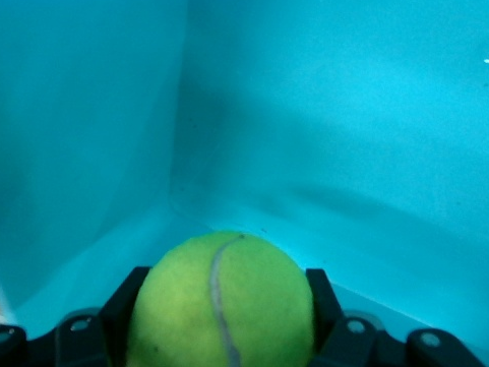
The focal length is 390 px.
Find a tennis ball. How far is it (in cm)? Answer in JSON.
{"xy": [225, 306], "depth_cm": 11.8}
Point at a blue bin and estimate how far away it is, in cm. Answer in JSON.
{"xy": [338, 79], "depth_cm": 15.8}
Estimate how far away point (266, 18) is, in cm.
15.4
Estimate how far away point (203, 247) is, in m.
0.136
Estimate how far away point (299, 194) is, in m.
0.199
